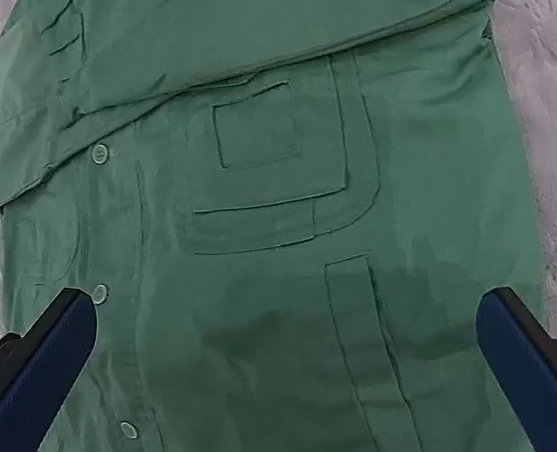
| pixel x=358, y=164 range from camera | 20.7 centimeters |
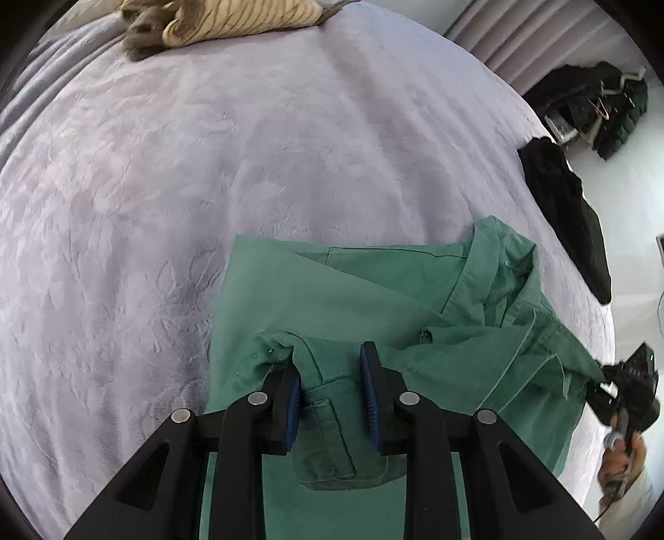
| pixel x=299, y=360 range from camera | 10.9 centimeters |
